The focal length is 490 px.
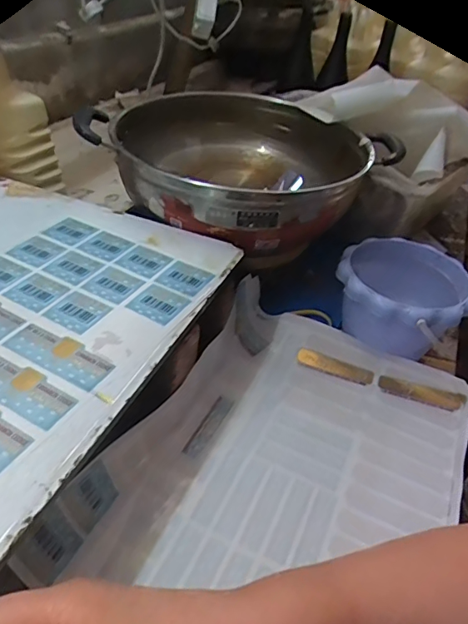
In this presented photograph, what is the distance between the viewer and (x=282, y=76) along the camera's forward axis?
125.8 centimetres

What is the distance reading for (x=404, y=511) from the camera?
0.47 metres

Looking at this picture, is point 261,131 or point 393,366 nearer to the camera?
point 393,366

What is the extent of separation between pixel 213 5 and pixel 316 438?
69.3 centimetres

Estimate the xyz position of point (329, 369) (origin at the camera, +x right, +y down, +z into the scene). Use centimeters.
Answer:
(11.7, 7.1, 60.5)

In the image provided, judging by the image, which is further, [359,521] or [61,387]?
[359,521]

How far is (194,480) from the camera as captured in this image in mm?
472

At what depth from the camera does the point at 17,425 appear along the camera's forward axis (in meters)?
0.35

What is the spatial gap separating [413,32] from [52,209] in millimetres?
1020

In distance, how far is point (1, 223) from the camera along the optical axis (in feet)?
1.81

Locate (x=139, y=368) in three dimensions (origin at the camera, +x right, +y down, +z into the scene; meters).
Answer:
(-0.077, 0.046, 0.400)

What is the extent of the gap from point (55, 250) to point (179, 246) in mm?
131

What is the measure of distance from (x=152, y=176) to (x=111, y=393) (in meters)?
0.26

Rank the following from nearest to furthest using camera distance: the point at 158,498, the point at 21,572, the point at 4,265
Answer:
1. the point at 21,572
2. the point at 158,498
3. the point at 4,265

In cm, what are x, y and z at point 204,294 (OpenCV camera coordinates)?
(-2.9, -1.7, 47.6)

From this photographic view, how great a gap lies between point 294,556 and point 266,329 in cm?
28.0

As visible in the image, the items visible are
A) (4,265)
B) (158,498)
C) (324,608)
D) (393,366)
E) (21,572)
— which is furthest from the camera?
(393,366)

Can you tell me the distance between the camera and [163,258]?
521 millimetres

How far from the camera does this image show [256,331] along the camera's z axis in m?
0.63

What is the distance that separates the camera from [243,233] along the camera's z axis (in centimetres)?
54.4

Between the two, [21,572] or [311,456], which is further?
[311,456]

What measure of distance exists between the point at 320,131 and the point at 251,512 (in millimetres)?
517

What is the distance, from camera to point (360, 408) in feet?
1.82
